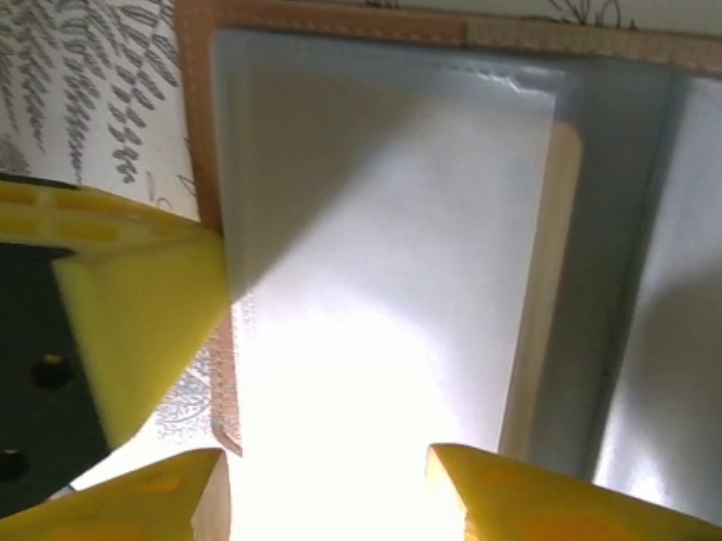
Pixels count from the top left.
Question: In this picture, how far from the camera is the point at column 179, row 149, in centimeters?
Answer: 13.4

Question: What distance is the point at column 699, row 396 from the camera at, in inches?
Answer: 3.4

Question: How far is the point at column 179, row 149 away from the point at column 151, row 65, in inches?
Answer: 0.7

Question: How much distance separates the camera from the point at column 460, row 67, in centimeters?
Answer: 7.9

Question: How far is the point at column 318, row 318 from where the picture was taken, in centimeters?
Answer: 11.1

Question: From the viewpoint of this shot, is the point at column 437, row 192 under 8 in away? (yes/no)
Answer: Yes

